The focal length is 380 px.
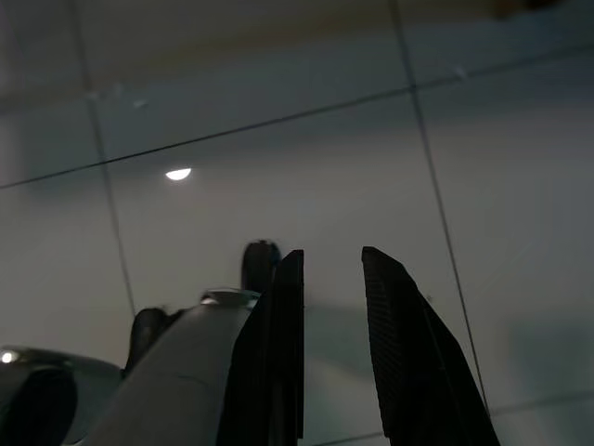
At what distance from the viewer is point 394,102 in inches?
26.96

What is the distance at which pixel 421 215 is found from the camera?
67.0cm

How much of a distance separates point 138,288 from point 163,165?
23.3 cm

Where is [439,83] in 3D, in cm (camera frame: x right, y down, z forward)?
(25.7, -25.2, 68.7)

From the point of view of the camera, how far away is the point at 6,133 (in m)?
0.747

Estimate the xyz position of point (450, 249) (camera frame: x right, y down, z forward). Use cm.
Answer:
(26.8, 5.1, 66.4)

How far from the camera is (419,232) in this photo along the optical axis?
2.192 feet

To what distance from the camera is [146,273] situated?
695 millimetres

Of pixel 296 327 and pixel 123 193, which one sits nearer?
pixel 296 327

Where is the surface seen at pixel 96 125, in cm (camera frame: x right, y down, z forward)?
(-39.6, -18.4, 72.6)

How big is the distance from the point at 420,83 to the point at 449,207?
23.4 cm

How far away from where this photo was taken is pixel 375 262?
0.094 metres

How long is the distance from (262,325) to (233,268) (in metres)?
0.625

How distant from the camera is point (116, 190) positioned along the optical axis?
0.707 meters

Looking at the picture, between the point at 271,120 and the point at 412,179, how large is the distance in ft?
0.932

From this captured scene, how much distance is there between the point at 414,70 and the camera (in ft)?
2.255

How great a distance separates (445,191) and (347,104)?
0.783ft

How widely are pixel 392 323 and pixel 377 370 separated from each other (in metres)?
0.016

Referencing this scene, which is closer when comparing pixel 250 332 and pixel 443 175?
pixel 250 332

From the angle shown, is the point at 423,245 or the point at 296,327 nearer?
the point at 296,327

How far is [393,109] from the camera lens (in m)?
0.684
